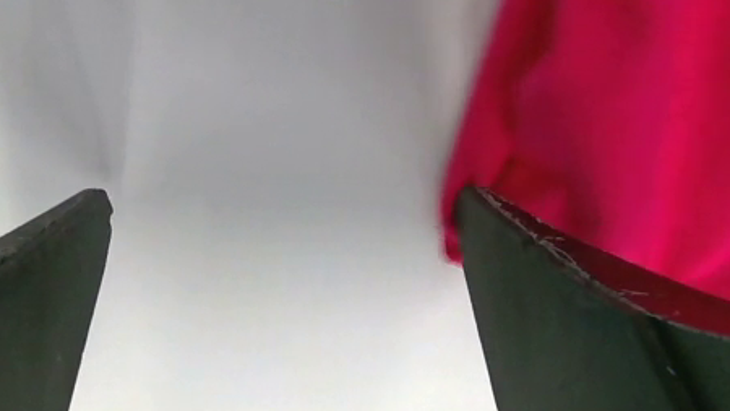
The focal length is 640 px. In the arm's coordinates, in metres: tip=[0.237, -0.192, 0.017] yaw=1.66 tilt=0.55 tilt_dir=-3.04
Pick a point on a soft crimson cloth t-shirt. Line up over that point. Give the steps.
Soft crimson cloth t-shirt: pixel (633, 114)
Spot straight below the gripper: (280, 186)
Error right in the image ~ 0.077 m
Error up in the image ~ 0.023 m
Image right, in the arm's axes = (cos(yaw), sin(yaw)) = (cos(1.66), sin(1.66)) = (-0.089, 0.996)
Image up, in the arm's axes = (-sin(yaw), cos(yaw)) = (-0.996, -0.089)
Move = error right * image right + error up * image up = 0.077 * (-0.089, 0.996) + 0.023 * (-0.996, -0.089) = (-0.030, 0.075) m
New position = tip + move = (0.237, -0.192) + (-0.030, 0.075) = (0.207, -0.117) m
Distance to move = sqrt((-0.030)**2 + 0.075**2) = 0.081 m
Already lined up (within 0.02 m)? 0.081 >= 0.02, so no
